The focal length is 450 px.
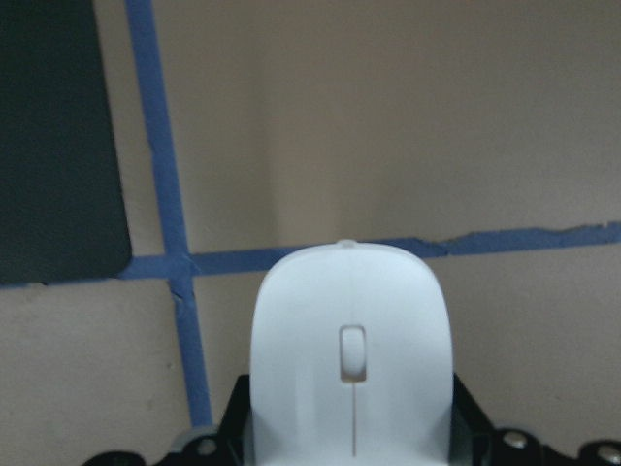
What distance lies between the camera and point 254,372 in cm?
13.1

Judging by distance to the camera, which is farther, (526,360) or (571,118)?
(526,360)

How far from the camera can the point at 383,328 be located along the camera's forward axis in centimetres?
13.1

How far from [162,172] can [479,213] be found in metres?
0.134

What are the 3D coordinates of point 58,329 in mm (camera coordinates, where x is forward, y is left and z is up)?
(197, 111, -42)

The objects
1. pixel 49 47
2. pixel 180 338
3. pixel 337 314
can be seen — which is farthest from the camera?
pixel 180 338

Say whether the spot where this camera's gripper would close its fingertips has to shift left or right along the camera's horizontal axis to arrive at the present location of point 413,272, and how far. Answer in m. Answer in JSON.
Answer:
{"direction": "right", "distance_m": 0.018}

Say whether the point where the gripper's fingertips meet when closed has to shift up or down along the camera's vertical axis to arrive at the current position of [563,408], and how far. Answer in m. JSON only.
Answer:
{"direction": "down", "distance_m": 0.028}

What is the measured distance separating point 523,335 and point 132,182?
18.5cm

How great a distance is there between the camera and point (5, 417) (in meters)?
0.205

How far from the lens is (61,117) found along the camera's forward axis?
17.6cm

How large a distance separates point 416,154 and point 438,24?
0.165ft

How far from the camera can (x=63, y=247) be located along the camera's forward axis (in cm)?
18.8

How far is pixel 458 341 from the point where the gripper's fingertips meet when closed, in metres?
0.073

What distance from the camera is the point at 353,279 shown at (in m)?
0.131

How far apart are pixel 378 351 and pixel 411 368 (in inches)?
0.43

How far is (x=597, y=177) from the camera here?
0.632ft

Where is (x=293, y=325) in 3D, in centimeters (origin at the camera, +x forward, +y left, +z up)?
(13.0, 0.5, -2.7)

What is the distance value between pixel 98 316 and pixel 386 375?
0.132 m

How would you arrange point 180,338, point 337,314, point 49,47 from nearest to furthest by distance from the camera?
point 337,314 → point 49,47 → point 180,338

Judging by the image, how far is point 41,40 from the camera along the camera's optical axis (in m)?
0.169

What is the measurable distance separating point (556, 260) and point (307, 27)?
14.6cm

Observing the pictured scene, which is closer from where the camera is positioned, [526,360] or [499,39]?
[499,39]

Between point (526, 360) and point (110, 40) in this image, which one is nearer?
point (110, 40)

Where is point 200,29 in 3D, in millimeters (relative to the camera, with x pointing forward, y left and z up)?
(172, 43, 77)

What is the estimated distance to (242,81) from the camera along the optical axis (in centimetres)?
17.7

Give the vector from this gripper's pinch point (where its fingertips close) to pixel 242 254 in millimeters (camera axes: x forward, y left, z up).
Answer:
(33, 42, 48)
